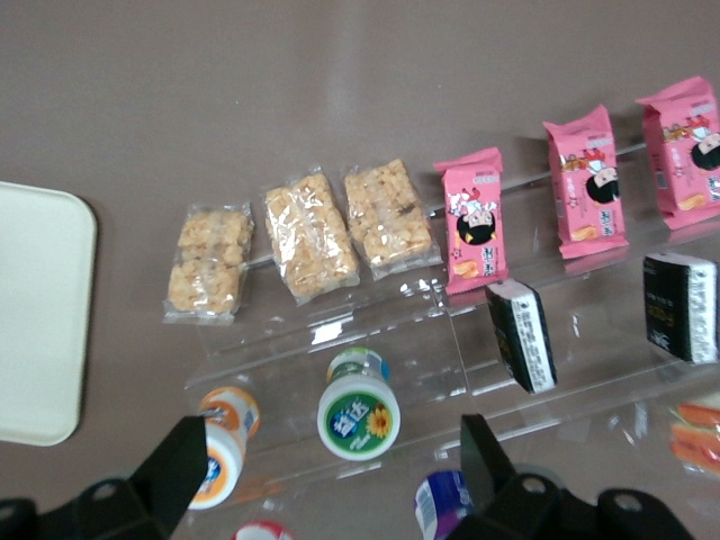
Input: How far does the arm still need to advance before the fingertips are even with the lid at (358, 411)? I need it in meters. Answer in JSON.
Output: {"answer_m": 0.124}
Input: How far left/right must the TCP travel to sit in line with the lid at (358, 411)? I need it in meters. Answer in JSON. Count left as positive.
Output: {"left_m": -0.005}
